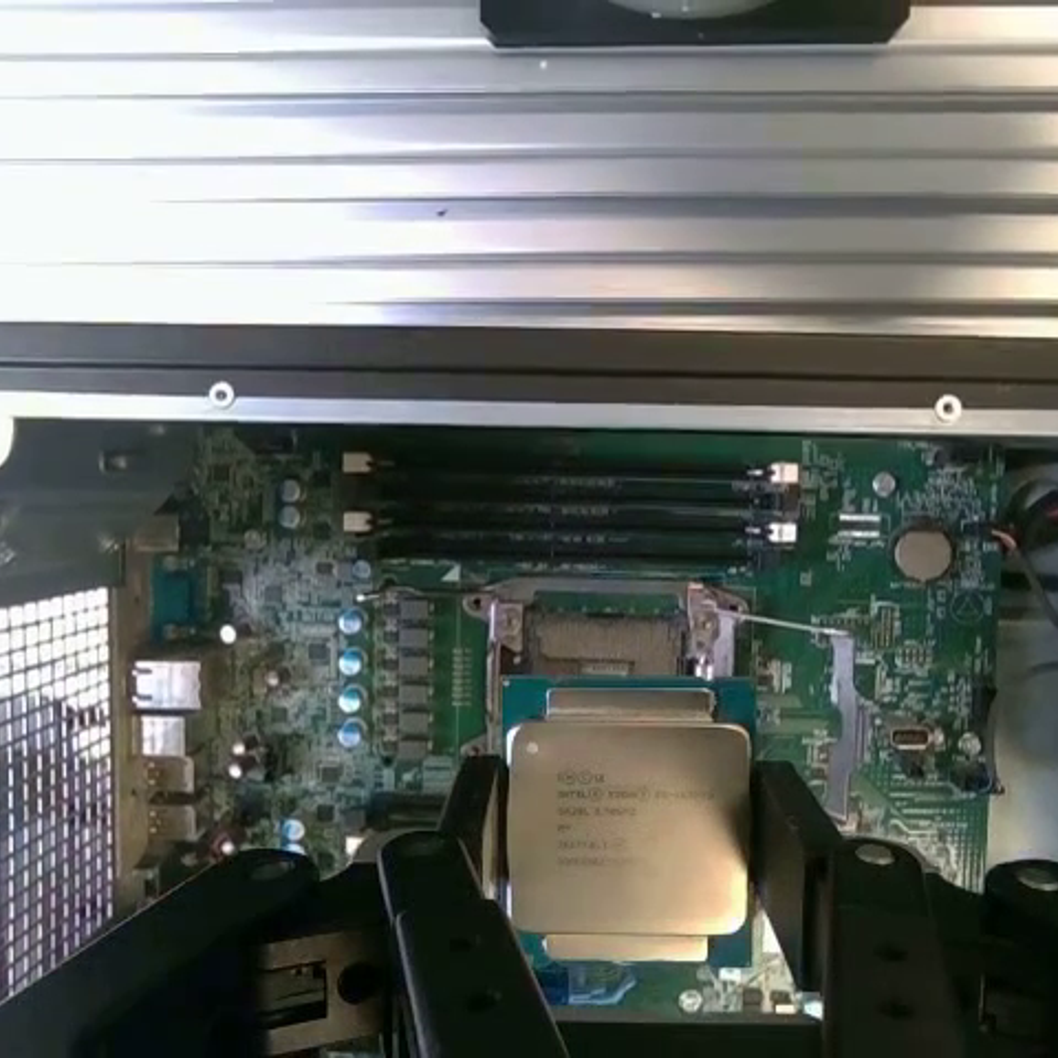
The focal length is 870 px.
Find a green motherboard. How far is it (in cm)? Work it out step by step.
Pixel: (351, 556)
Opposite edges: (155, 643), (992, 663)
Apparent span = sqrt((992 - 155)**2 + (663 - 643)**2) = 837 px
Real span ~ 30.6 cm
Distance from the camera = focal length * real span / apparent span = 870 * 30.6 / 837 = 31.8 cm
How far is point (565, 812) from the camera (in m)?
0.134
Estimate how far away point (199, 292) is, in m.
0.341
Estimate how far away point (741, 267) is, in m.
0.335
